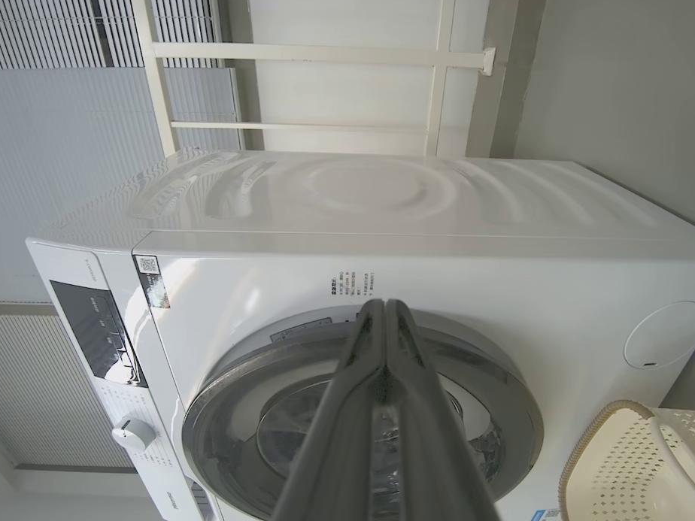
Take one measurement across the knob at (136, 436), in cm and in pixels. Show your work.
True span ≈ 4.5 cm
Endpoints: (119, 420), (147, 446)
Span in the image = √((147 - 119)² + (446 - 420)²) = 38 px
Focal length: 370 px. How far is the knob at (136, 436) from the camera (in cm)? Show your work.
Depth = focal length · true span / span in the image = 370 · 4.5 / 38 = 43.8 cm
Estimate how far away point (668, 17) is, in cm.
52.3
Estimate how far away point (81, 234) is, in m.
0.340
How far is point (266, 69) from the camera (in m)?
1.001
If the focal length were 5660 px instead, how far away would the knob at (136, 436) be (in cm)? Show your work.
Depth = focal length · true span / span in the image = 5660 · 4.5 / 38 = 670.3 cm
